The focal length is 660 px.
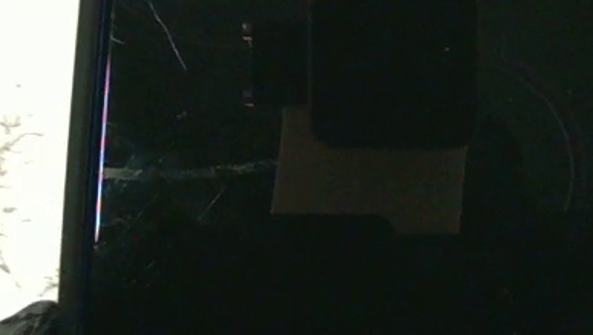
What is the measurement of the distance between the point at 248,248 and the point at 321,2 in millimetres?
33

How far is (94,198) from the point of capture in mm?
88

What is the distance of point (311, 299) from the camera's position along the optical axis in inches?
3.50

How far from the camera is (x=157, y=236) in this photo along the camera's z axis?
0.290ft

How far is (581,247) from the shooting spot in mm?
86

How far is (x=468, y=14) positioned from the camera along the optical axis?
8.1 centimetres

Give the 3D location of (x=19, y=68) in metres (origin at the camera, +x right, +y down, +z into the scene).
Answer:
(-0.037, -0.013, 0.089)

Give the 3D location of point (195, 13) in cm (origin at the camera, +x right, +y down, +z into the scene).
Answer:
(-1.3, -2.0, 8.3)

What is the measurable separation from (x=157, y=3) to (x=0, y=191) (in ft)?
0.112

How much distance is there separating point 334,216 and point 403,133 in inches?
0.55

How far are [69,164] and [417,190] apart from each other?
4.6 cm

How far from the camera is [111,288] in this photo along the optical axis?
0.090m

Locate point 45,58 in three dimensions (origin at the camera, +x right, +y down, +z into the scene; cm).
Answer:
(-3.3, -1.5, 8.8)

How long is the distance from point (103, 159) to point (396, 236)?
39mm

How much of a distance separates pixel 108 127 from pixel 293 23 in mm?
28

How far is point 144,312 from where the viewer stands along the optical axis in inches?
3.56

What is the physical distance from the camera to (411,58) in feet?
0.270

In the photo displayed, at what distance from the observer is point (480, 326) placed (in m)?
0.088
